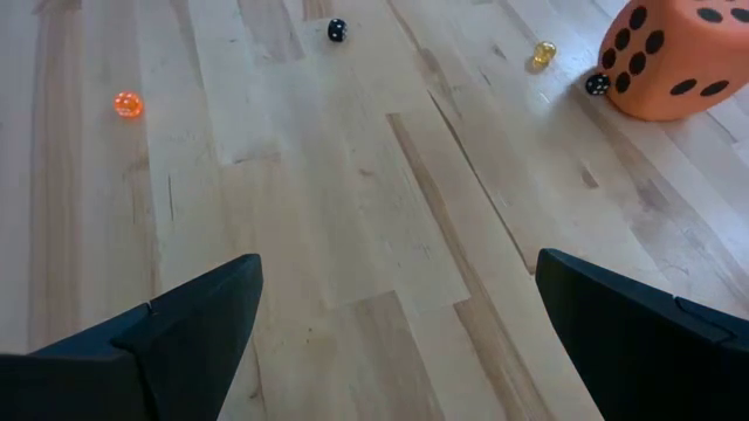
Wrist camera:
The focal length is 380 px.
keeping the gripper still, which horizontal direction in the frame should the small black die at (599, 82) go to line up with it?

left

Which way do we move the orange-red die at (674, 47) to line it up with the gripper, right or left in the photo?

left

